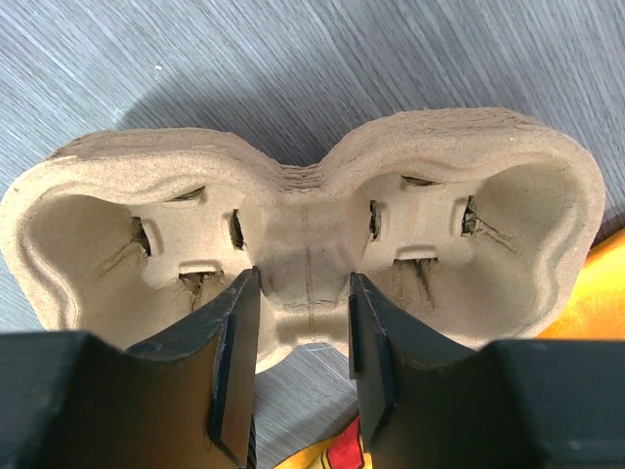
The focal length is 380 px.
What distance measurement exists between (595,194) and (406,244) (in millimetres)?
77

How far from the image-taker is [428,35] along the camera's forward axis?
6.54 inches

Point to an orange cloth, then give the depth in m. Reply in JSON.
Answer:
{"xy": [598, 302], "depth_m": 0.225}

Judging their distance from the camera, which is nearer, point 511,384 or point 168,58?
point 511,384

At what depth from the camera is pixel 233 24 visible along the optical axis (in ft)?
0.53

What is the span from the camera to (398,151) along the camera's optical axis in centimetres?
12.4

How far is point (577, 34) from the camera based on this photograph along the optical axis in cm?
16.9

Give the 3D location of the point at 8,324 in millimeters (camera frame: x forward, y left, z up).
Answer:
(238, 193, -57)

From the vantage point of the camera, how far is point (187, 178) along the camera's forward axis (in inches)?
4.96

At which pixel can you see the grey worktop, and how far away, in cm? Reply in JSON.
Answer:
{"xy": [195, 68], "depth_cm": 16.9}

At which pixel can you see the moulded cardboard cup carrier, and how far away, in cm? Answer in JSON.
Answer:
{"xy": [458, 147], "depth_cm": 12.3}

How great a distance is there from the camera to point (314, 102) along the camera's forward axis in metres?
0.18

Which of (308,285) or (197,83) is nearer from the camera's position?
(308,285)

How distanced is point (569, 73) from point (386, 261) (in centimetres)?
12.2

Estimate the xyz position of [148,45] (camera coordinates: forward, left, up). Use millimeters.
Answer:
(163, 71, 81)

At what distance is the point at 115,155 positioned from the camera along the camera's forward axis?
0.12 m

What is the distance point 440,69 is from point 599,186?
0.272 feet

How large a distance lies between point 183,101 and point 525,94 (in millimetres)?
162

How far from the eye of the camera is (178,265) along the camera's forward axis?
184mm

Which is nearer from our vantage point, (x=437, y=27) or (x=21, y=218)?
(x=21, y=218)
